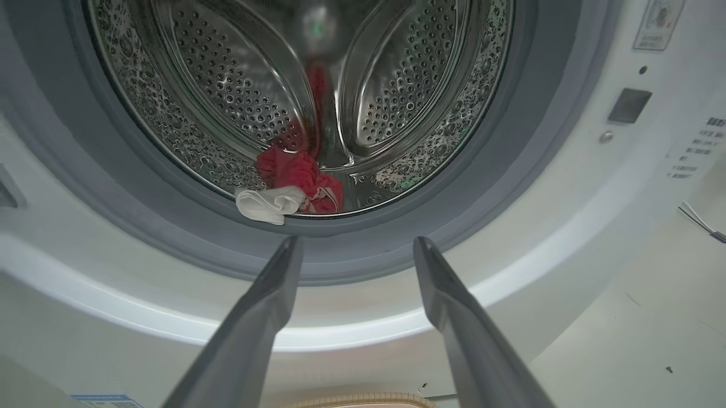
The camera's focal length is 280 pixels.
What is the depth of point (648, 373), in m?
0.456
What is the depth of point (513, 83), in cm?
16.2
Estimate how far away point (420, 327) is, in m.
0.249
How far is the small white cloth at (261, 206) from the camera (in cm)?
23.2
